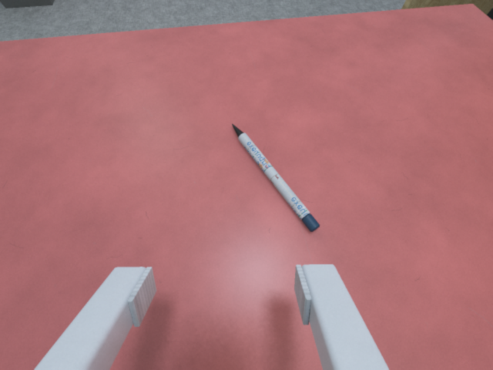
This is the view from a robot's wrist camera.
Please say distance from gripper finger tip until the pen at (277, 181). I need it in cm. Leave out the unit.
10.6
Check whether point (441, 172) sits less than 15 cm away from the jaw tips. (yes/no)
no
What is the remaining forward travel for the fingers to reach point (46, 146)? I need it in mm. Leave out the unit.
131
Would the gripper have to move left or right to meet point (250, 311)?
right
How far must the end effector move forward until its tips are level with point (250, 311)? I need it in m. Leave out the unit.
0.038
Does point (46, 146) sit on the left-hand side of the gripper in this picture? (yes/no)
yes
